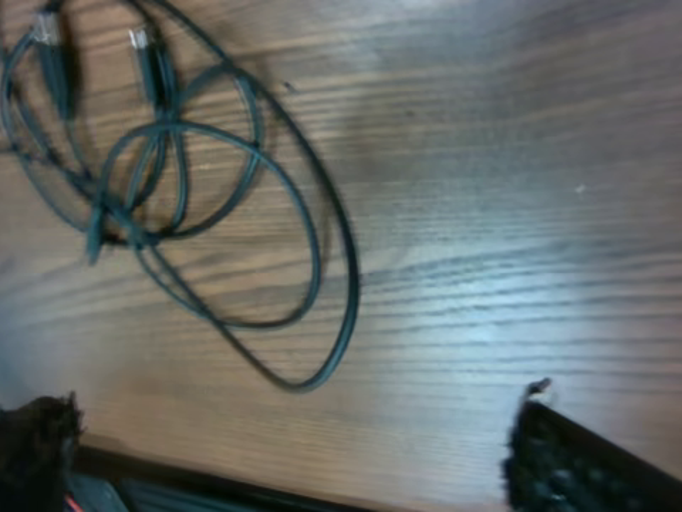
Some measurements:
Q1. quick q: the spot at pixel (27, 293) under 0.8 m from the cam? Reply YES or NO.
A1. YES

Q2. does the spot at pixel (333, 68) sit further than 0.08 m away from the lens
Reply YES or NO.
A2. YES

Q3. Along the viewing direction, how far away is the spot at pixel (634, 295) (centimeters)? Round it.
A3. About 19 cm

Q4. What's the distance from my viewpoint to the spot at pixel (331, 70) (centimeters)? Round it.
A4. About 18 cm

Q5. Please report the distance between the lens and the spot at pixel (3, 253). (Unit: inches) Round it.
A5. About 12 in

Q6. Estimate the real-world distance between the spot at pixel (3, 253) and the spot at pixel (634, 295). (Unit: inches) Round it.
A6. About 14 in

